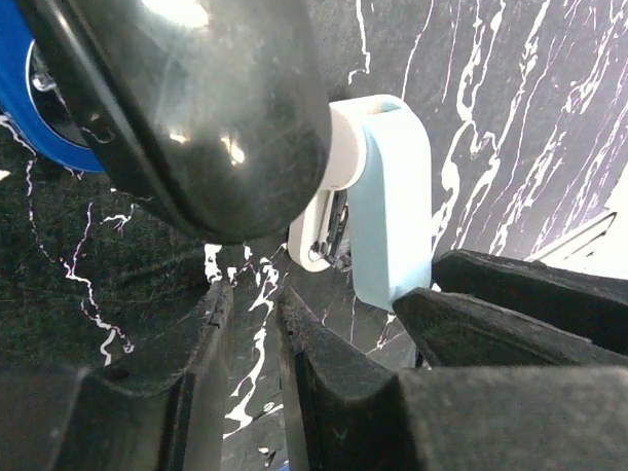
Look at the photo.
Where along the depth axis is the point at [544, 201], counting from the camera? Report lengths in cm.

36.3

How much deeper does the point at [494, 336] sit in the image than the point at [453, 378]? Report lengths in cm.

8.1

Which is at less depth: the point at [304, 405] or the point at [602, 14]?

point at [304, 405]

